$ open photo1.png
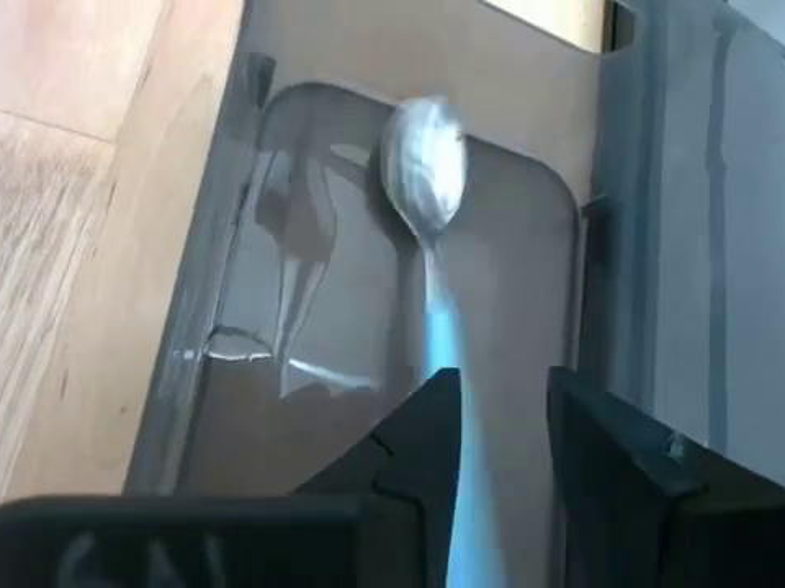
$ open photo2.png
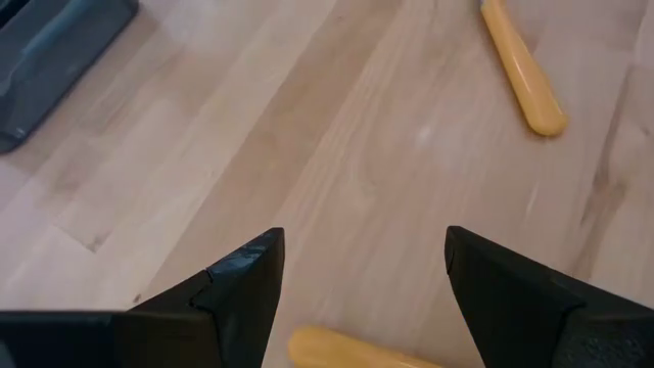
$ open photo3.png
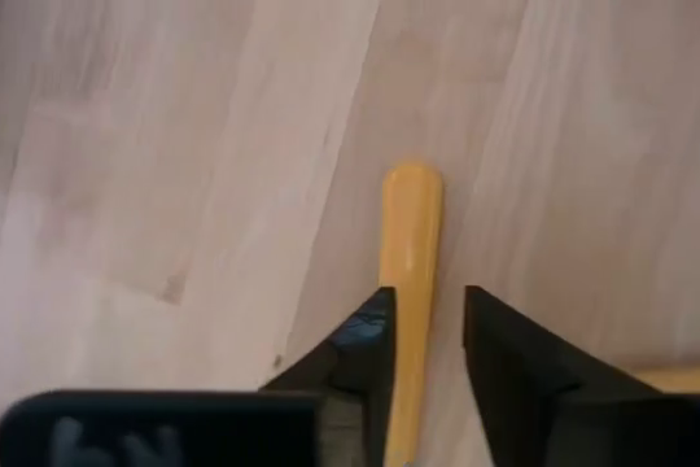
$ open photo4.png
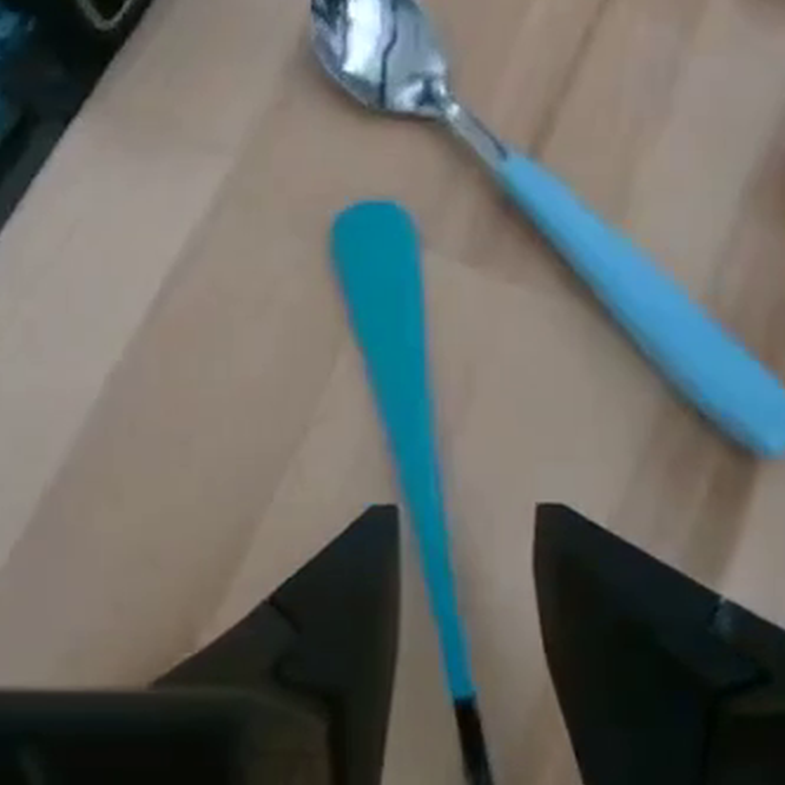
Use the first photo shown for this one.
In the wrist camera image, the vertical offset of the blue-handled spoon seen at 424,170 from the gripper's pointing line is 34 mm up.
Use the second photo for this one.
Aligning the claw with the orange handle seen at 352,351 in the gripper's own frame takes 0 mm to the left and 62 mm down.
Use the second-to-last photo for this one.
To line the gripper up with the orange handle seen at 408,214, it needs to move 3 mm to the left.
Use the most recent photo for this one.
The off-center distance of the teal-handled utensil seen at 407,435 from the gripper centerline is 8 mm to the left.
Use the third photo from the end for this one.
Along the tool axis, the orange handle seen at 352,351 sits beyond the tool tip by 15 mm.
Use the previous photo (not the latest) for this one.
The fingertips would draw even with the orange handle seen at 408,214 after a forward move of 25 mm.
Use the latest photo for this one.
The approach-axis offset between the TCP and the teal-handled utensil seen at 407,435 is 55 mm.
